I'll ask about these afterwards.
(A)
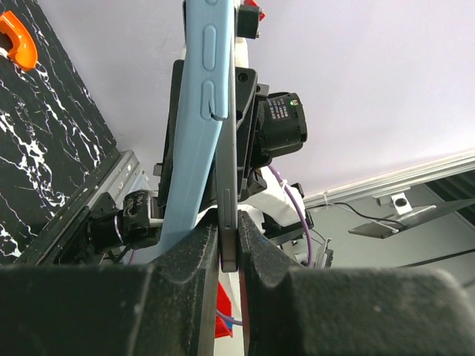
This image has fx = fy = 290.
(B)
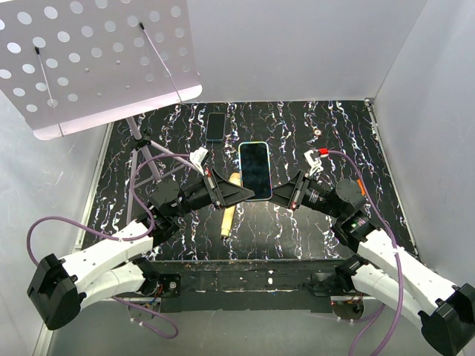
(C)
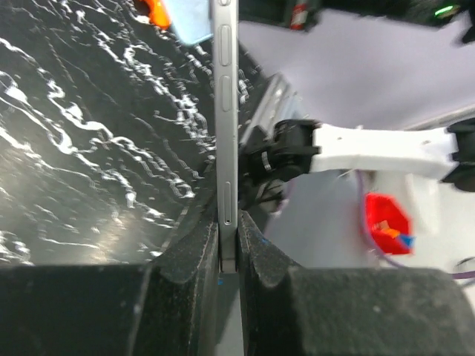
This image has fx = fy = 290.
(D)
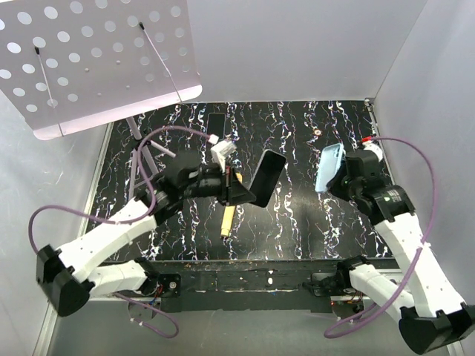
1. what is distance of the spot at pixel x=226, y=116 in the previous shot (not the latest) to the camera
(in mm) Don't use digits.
one hundred sixteen millimetres
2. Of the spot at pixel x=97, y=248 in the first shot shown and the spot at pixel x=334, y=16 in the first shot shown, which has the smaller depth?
the spot at pixel x=97, y=248 in the first shot shown
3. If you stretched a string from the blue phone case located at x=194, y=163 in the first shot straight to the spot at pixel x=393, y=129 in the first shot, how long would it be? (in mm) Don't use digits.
seven hundred fifty-one millimetres
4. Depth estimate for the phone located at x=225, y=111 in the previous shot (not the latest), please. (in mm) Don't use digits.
one hundred sixteen millimetres
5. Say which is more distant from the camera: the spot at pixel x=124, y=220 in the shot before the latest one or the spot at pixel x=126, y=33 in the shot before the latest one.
the spot at pixel x=126, y=33 in the shot before the latest one
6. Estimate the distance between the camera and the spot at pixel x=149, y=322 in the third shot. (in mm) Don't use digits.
thirty-seven millimetres
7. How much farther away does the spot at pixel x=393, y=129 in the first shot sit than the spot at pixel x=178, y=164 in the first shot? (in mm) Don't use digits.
six hundred fourteen millimetres
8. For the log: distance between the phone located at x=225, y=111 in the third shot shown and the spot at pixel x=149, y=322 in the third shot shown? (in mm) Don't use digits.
ninety-one millimetres
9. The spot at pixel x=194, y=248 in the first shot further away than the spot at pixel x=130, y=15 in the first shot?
no
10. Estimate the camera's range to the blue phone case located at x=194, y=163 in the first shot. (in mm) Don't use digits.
one hundred three millimetres
